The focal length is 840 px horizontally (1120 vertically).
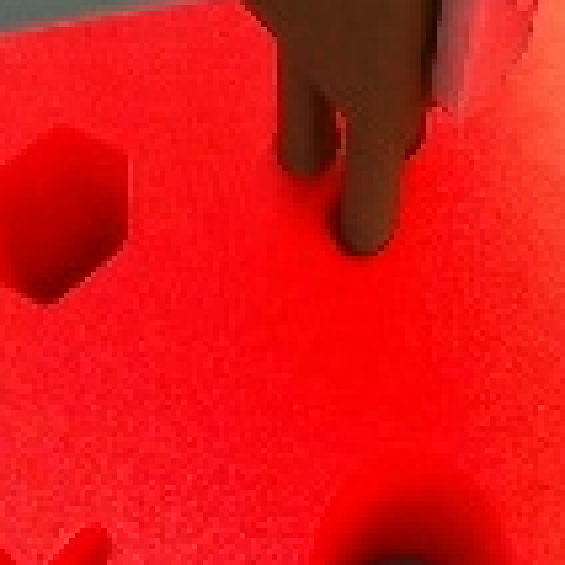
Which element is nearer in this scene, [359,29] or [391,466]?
[359,29]

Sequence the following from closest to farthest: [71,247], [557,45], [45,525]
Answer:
[45,525]
[557,45]
[71,247]

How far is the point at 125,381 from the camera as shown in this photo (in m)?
0.169

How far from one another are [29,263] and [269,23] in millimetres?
92

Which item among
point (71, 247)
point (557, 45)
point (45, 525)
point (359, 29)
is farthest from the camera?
point (71, 247)

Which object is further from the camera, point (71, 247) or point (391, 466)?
point (71, 247)

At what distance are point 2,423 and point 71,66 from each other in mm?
69

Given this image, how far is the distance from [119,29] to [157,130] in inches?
1.09

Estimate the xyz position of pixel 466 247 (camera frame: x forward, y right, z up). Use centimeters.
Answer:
(17.4, 3.9, 0.6)

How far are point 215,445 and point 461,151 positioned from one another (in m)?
0.072

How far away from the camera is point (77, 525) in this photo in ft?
0.521

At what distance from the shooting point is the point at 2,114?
0.648 ft

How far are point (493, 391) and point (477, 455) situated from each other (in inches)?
0.41

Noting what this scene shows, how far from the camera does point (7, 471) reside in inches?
6.45

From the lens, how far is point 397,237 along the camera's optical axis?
6.97 inches

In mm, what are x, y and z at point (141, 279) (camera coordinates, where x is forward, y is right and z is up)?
(178, -29, 1)

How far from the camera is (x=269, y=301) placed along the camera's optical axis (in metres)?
0.174

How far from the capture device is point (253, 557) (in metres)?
0.154

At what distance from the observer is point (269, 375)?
167mm

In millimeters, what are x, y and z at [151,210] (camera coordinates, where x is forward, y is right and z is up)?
(184, -28, 12)

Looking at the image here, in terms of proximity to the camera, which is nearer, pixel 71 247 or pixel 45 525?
pixel 45 525

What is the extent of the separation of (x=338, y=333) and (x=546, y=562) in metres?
0.050

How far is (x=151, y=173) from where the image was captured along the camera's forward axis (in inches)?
7.40
